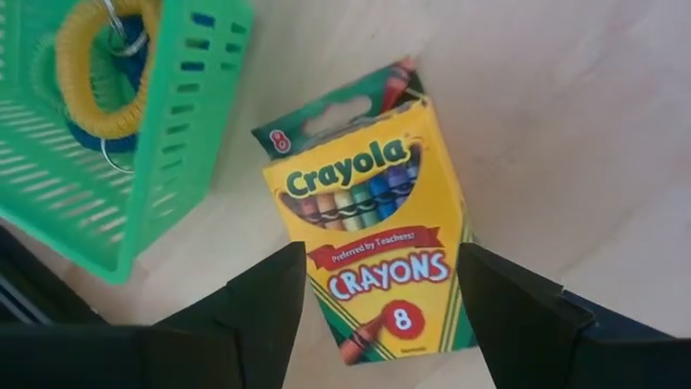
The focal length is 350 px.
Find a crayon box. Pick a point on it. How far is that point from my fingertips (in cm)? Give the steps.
Where the fingertips would meet: pixel (381, 259), depth: about 11.0 cm
Crayon box: pixel (361, 176), depth: about 13.3 cm
Ahead = object depth - fingertip depth = 13.3 - 11.0 = 2.3 cm
Right of the fingertips: about -0.5 cm
Down from the fingertips: about -2.7 cm
Total distance = sqrt(ahead^2 + right^2 + down^2) = sqrt(2.3^2 + (-0.5)^2 + (-2.7)^2) = 3.6 cm
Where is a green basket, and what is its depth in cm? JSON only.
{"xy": [94, 210], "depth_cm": 14.0}
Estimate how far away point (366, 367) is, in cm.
17.0
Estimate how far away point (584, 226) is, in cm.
12.5
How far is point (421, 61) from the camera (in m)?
0.13
